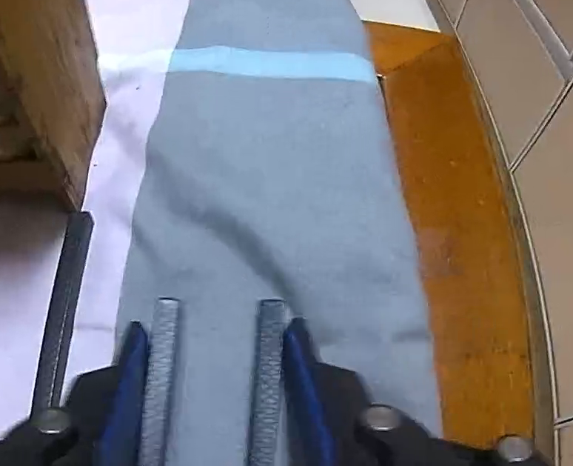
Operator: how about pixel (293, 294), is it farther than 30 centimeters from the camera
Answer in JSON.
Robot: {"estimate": false}
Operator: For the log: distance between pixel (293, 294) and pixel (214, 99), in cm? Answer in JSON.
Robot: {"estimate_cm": 8.1}
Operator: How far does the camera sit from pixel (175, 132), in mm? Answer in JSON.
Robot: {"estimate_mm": 157}
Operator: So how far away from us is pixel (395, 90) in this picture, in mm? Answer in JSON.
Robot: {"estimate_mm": 193}
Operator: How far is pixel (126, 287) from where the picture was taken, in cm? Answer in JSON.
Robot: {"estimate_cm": 12.9}
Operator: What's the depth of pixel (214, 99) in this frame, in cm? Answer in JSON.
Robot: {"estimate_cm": 16.5}
